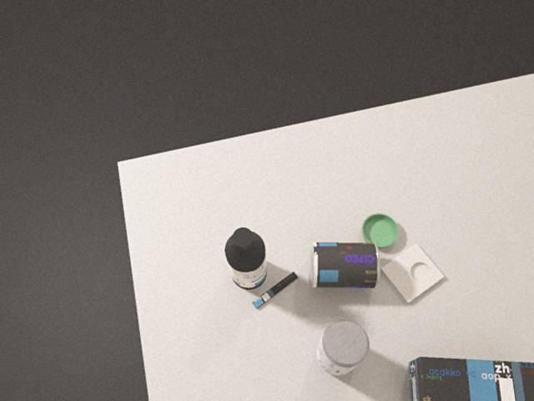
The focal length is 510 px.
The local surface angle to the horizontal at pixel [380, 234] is 0 deg.
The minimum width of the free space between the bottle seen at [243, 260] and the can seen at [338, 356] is 13 cm.
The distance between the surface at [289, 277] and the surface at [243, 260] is 15 cm.
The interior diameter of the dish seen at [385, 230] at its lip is 6 cm.
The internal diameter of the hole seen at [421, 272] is 4 cm.
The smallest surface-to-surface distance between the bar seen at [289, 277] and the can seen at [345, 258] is 2 cm.
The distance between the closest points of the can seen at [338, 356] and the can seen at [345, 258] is 7 cm.
